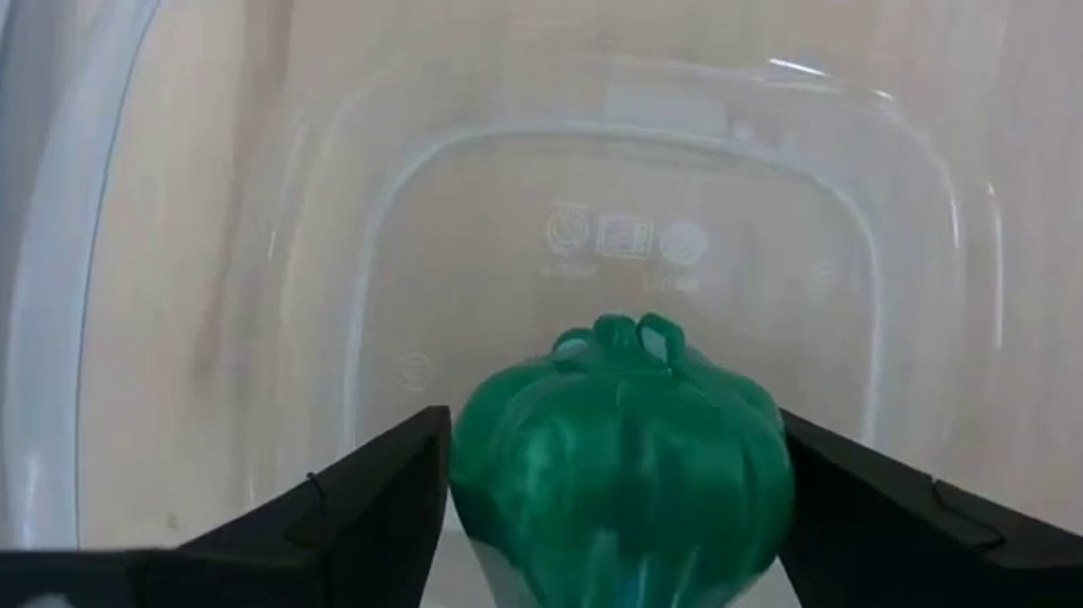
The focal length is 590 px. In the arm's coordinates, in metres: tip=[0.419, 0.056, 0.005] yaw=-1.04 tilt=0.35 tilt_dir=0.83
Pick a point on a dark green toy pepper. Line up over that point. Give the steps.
Dark green toy pepper: at (620, 469)
Where the gripper would land: (597, 427)
Error right in the image ≈ 0.003 m
Error up in the image ≈ 0.002 m
Image right, in the arm's axes = (cos(yaw), sin(yaw)) = (cos(-1.04), sin(-1.04)) = (0.506, -0.862)
Image up, in the arm's axes = (-sin(yaw), cos(yaw)) = (0.862, 0.506)
Move = error right × image right + error up × image up = 0.003 × (0.506, -0.862) + 0.002 × (0.862, 0.506) = (0.003, -0.002) m
Target = tip + move = (0.419, 0.056) + (0.003, -0.002) = (0.422, 0.054) m
Length of the move = √(0.003² + (-0.002)²) = 0.004 m
Lined up already (within 0.02 m)? 0.004 < 0.02, so yes
